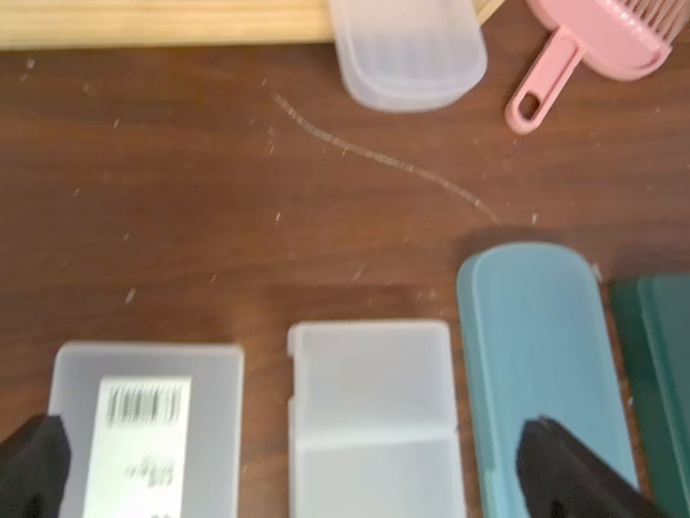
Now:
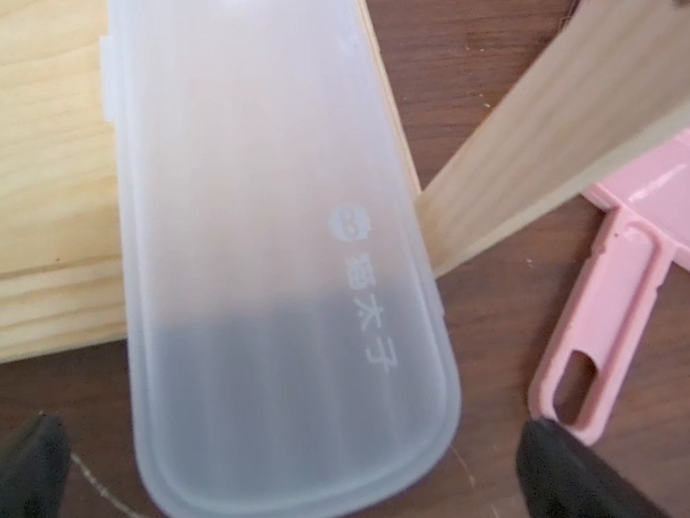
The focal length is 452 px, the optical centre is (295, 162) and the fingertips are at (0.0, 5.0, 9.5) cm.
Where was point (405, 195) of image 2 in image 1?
out of view
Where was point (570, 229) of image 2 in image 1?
[533, 37]
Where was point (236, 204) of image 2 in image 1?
out of view
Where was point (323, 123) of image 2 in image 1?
out of view
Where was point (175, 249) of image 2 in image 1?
out of view
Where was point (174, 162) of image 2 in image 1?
out of view
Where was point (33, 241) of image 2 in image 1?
out of view
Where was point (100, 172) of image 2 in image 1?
out of view
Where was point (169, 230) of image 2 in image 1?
out of view
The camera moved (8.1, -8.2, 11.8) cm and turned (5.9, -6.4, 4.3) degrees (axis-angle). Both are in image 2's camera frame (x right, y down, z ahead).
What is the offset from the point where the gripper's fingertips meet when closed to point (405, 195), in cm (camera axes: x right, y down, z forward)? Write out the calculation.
In image 1: out of view, so can't triangulate
Estimated depth ≈ 12.1 cm
Right of the camera = (x − centre x) × depth / focal length = (405 − 295) × 12.1 / 452 = 2.9 cm
Down from the camera = (y − centre y) × depth / focal length = (195 − 162) × 12.1 / 452 = 0.9 cm
Offset = (right, down, depth) − fingertips = (2.9, 0.9, 12.1) − (0.0, 5.0, 9.5) = (2.9, -4.1, 2.6) cm
Is that point where the fingertips would close? no
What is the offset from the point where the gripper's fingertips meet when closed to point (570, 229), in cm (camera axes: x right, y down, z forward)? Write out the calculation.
In image 1: (533, 37)
Lens distortion: small, but non-square pixels can throw off triangulation
Estimated depth ≈ 16.5 cm
Right of the camera ≈ 10.0 cm
Down from the camera ≈ 2.3 cm
Offset = (right, down, depth) − fingertips = (10.0, 2.3, 16.5) − (0.0, 5.0, 9.5) = (10.0, -2.7, 7.0) cm
Is that point where the fingertips would close? no
